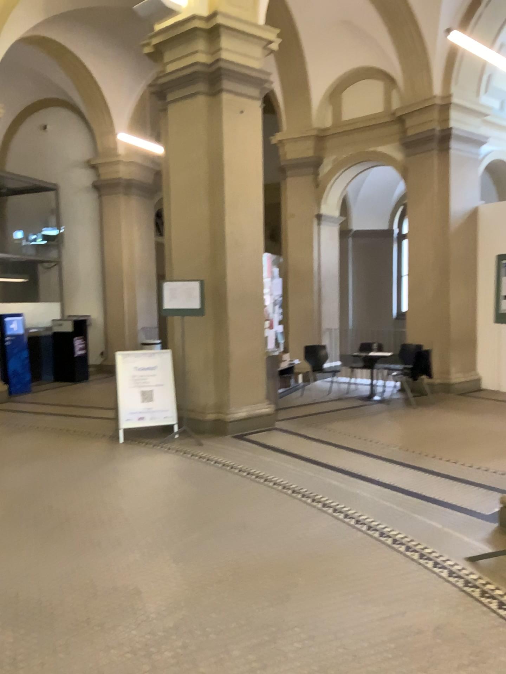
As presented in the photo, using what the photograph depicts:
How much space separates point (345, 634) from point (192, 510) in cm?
175

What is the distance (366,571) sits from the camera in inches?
127

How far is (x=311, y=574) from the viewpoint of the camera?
3.19 m

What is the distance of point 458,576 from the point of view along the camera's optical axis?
3.14 metres

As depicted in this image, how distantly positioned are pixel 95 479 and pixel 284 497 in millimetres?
1676

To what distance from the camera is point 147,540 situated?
3.67 m

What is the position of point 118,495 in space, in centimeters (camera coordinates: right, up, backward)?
(-108, -128, -450)

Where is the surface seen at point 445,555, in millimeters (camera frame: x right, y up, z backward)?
(1148, -1325, -3389)

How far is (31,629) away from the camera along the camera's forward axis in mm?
2721

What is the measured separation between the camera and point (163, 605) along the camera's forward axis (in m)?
2.90

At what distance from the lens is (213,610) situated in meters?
2.85

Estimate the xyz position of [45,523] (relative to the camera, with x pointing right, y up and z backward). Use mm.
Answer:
(-1467, -1326, -3959)

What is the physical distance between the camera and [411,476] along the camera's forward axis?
15.9 feet

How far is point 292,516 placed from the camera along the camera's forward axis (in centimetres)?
405
